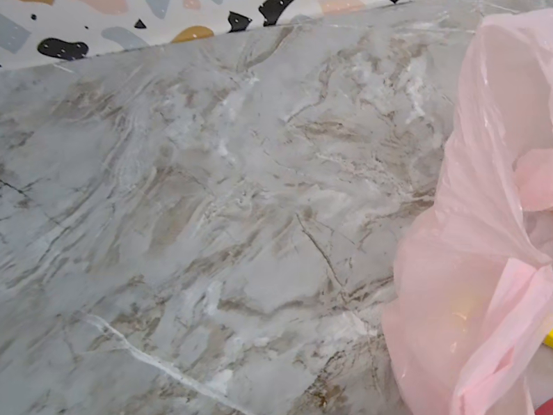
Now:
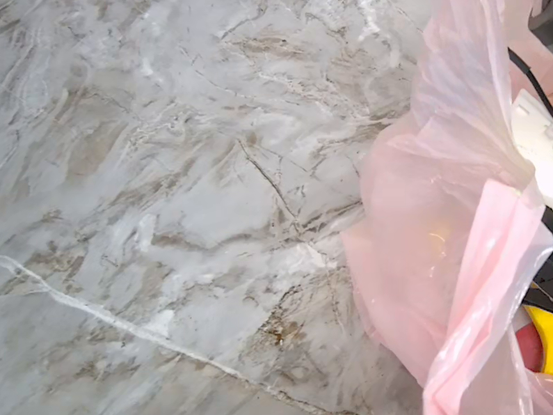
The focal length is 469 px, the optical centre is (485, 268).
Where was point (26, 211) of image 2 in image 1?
[116, 275]
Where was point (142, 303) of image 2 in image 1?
[206, 363]
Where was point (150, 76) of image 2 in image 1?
[225, 156]
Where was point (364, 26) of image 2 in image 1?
[411, 110]
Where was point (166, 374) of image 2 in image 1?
out of view
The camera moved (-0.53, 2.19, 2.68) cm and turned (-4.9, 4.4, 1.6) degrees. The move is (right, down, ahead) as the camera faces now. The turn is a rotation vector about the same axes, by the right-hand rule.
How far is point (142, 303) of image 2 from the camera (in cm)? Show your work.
Match in image 1: (206, 363)
Lens distortion: small, but non-square pixels can throw off triangulation
Estimated depth: about 32.4 cm
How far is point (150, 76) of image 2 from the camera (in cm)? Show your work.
Match in image 1: (225, 156)
Lens distortion: small, but non-square pixels can throw off triangulation
Estimated depth: about 41.2 cm
